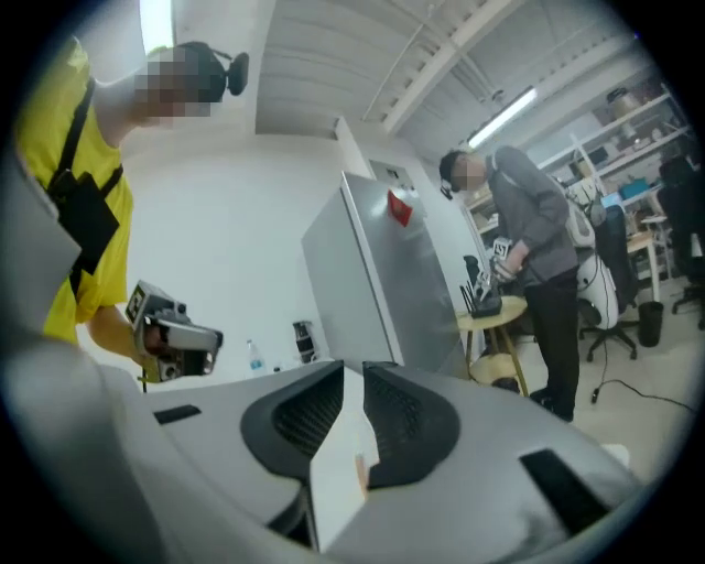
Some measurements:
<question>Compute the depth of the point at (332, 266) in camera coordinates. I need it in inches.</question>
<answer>Depth: 30.1 inches.</answer>
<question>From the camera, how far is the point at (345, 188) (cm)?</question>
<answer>Roughly 59.9 centimeters.</answer>
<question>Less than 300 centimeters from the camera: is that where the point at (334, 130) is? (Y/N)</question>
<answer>Y</answer>
